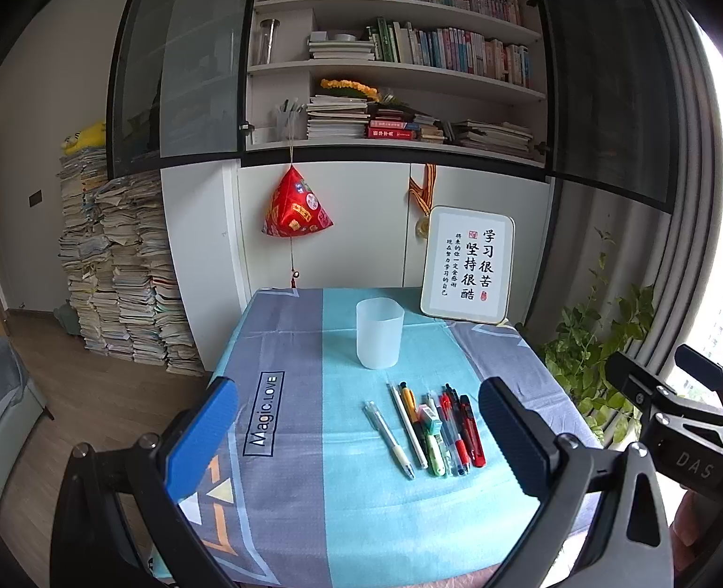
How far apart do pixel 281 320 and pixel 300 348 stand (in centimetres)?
10.6

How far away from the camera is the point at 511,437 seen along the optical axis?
7.8cm

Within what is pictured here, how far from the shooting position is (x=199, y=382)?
3.465ft

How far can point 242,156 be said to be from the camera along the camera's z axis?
2.489 ft

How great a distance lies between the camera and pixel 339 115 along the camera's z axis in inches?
29.85

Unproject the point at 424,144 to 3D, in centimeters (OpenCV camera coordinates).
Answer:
(18.9, -45.2, 77.3)

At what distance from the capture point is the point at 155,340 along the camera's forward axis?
1.053 m

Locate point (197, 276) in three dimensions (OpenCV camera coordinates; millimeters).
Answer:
(-542, -59, 844)

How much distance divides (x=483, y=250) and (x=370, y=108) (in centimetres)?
63.3

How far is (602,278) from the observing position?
2.100 feet

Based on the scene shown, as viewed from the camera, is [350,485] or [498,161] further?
[498,161]

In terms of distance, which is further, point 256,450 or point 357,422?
point 357,422

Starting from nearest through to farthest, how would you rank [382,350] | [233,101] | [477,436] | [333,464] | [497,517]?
[497,517] < [333,464] < [477,436] < [382,350] < [233,101]

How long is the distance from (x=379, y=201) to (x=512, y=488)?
782 millimetres

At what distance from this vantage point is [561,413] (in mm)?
342

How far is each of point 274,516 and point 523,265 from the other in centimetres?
106.1

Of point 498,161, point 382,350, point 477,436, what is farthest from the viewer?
point 498,161

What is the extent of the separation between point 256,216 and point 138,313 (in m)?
0.757

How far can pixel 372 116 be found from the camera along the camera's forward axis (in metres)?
0.860

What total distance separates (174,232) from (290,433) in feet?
2.520

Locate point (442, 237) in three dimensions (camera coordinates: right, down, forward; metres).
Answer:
(0.174, -0.122, 0.597)

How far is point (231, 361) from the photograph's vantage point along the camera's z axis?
45.4 centimetres

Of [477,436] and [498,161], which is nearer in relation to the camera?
[477,436]
